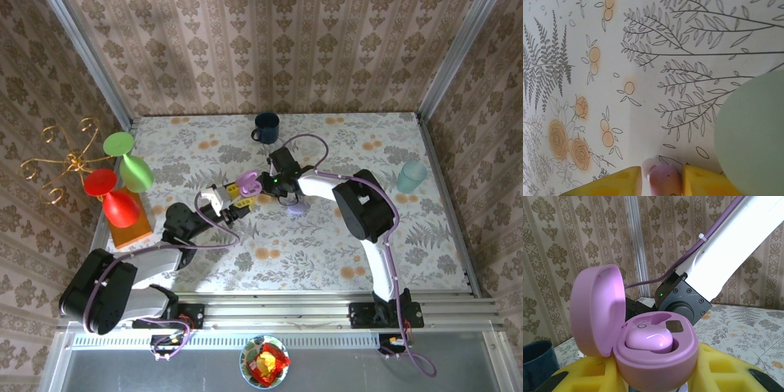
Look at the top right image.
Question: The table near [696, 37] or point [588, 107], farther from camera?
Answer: point [588, 107]

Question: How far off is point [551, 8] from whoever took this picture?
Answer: about 17.5 centimetres

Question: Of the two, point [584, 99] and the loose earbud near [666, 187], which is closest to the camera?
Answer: the loose earbud near [666, 187]

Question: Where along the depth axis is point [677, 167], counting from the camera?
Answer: about 9.6 centimetres

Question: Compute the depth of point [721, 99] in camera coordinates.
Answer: about 8.0 centimetres

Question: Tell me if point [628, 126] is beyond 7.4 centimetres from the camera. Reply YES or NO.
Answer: YES

